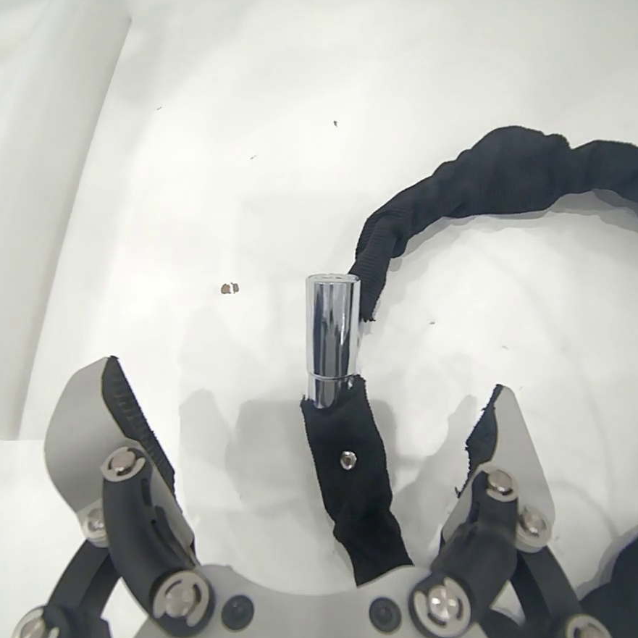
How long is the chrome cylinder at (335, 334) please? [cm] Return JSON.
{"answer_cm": 4.5}
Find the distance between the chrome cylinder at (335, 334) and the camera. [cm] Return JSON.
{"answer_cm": 11.6}
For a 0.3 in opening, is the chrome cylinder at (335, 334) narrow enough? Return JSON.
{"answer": false}
